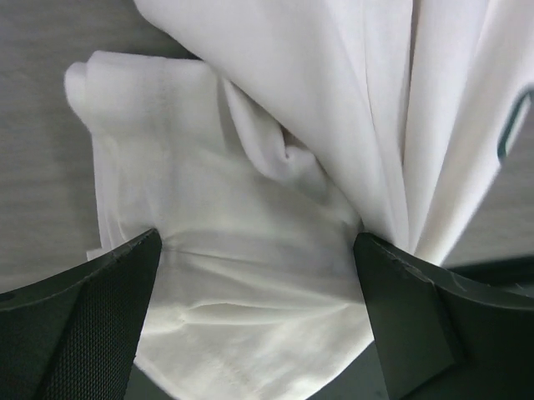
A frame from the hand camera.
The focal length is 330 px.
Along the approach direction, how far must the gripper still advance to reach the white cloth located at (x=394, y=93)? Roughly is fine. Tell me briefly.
Close to 0.04 metres.
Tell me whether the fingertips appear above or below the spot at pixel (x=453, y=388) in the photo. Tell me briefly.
The fingertips appear above the spot at pixel (x=453, y=388) in the photo.
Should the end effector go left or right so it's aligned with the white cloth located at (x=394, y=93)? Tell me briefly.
Right, judging by the image.
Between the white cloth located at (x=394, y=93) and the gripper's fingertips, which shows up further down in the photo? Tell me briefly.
The gripper's fingertips are further down in the photo.
